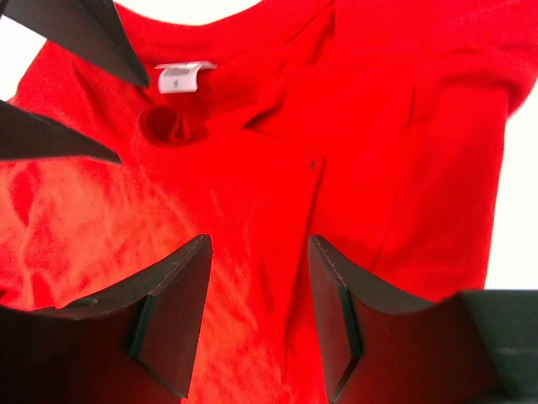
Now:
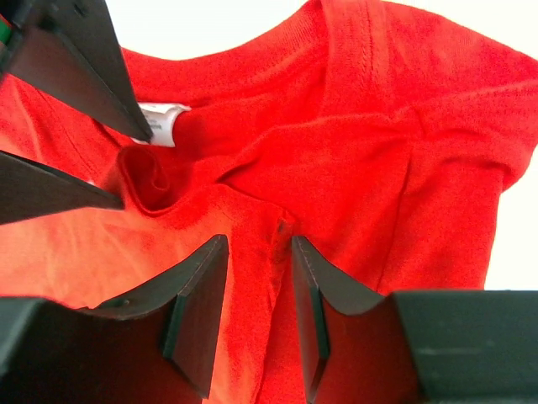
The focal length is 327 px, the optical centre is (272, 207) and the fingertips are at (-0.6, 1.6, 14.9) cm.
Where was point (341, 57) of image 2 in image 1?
[346, 0]
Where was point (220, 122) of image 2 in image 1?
[244, 74]
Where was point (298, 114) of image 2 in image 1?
[314, 59]
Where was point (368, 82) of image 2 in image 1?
[374, 17]
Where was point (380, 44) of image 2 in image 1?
out of view
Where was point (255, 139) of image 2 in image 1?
[274, 86]
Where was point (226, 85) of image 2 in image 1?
[247, 41]
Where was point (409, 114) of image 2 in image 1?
[413, 42]
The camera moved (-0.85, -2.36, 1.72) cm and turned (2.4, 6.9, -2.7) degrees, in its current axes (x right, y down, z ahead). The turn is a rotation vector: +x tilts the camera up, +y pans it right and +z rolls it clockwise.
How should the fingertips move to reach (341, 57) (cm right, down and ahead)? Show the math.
In image 1: (346, 0)
Lens distortion: small
With the camera's turn undone = (346, 0) rotated by (-2.4, -6.9, 2.7) degrees = (313, 25)
Disparity in y = 25 - 57 = -32 px
Pixels from centre = 25 - 207 = -182 px
Depth = (focal length × move down - pixels from centre × move ahead) / disparity = (327 × (-2.36) - (-182) × 1.72) / (-32) = (-771.72 - (-313.04)) / (-32) = -458.68 / (-32) = 14.3 cm
Right of the camera = (x - centre x) × depth / focal length = (341 - 272) × 14.3 / 327 = 3.0 cm
Down from the camera = (y - centre y) × depth / focal length = (57 - 207) × 14.3 / 327 = -6.6 cm
From the fingertips = (right, down, depth) - fingertips = (3.0, -6.6, 14.3) - (-0.6, 1.6, 14.9) = (3.6, -8.2, -0.6) cm
Would the fingertips close on that exact spot? no
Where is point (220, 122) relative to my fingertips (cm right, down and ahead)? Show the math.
In image 1: (244, 74)
Lens distortion: small
With the camera's turn undone = (244, 74) rotated by (-2.4, -6.9, 2.7) degrees = (211, 86)
Disparity in y = 86 - 122 = -36 px
Pixels from centre = 86 - 207 = -121 px
Depth = (focal length × move down - pixels from centre × move ahead) / disparity = (327 × (-2.36) - (-121) × 1.72) / (-36) = (-771.72 - (-208.12)) / (-36) = -563.6 / (-36) = 15.7 cm
Right of the camera = (x - centre x) × depth / focal length = (220 - 272) × 15.7 / 327 = -2.5 cm
Down from the camera = (y - centre y) × depth / focal length = (122 - 207) × 15.7 / 327 = -4.1 cm
From the fingertips = (right, down, depth) - fingertips = (-2.5, -4.1, 15.7) - (-0.6, 1.6, 14.9) = (-1.9, -5.7, 0.8) cm
Would the fingertips close on that exact spot? no
